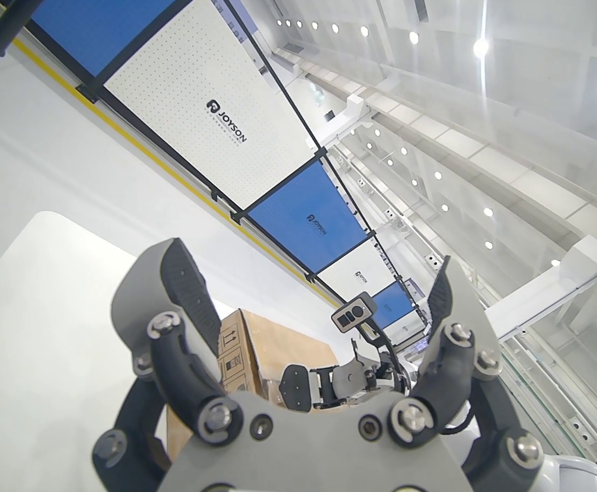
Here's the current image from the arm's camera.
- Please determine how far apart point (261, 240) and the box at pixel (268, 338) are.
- 101.9 inches
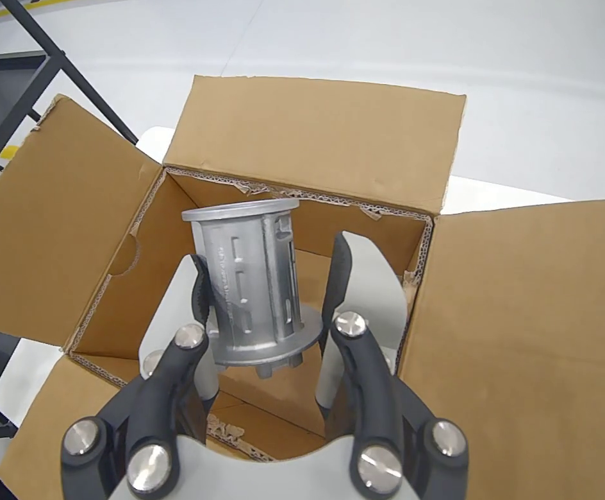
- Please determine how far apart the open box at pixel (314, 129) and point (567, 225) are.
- 8.6 inches
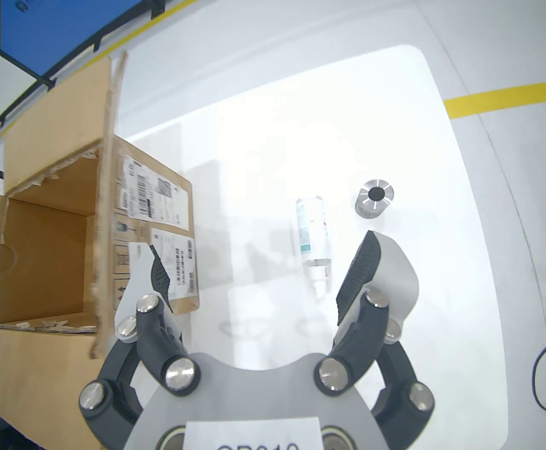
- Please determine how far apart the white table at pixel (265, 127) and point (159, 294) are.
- 13.8 inches
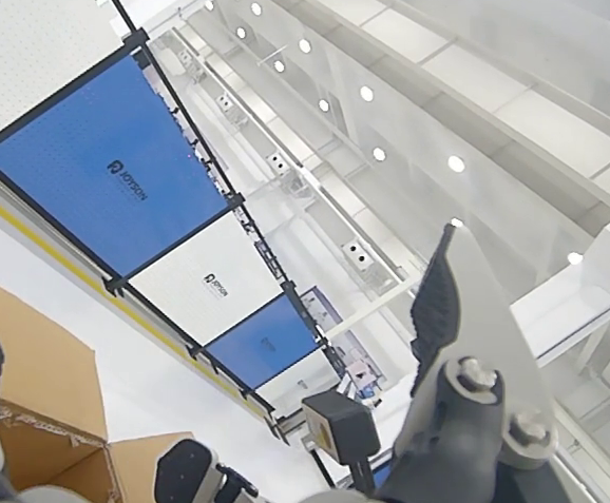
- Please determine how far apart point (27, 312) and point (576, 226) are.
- 256.9 inches
